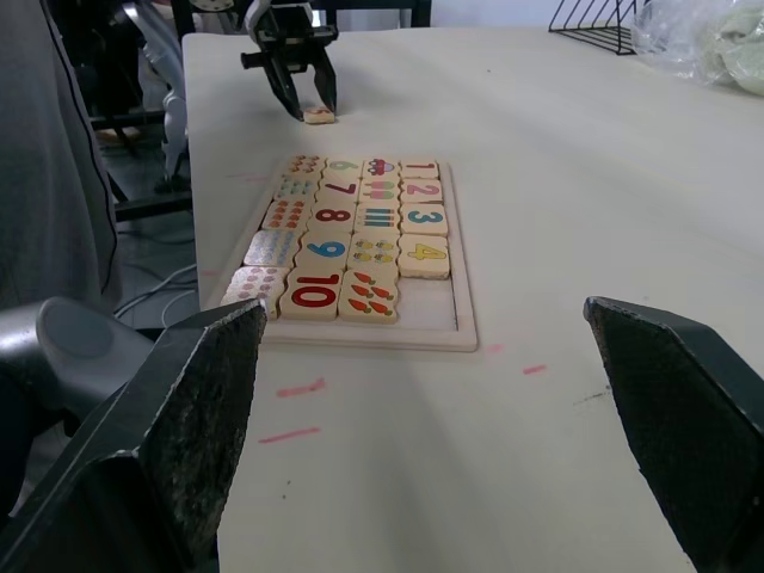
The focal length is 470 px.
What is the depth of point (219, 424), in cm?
7.5
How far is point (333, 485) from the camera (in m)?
0.163
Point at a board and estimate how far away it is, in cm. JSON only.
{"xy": [466, 338], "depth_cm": 22.0}
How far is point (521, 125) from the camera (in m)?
0.463
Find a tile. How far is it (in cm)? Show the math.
Pixel: (319, 114)
Endpoints: (303, 115), (333, 115)
Apparent size = 333 - 303 = 30 px
True size: about 2.8 cm
Depth = focal length * true size / apparent size = 470 * 2.8 / 30 = 43.9 cm
